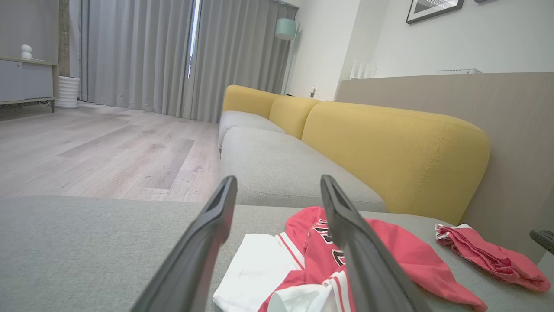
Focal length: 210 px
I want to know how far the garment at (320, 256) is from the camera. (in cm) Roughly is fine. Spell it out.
Twenty-three centimetres.

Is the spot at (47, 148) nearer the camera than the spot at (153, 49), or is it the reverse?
The spot at (47, 148).

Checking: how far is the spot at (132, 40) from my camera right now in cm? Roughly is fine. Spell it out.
Two hundred eighty-five centimetres.

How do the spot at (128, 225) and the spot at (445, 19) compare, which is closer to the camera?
The spot at (128, 225).

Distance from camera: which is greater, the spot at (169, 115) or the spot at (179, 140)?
The spot at (169, 115).

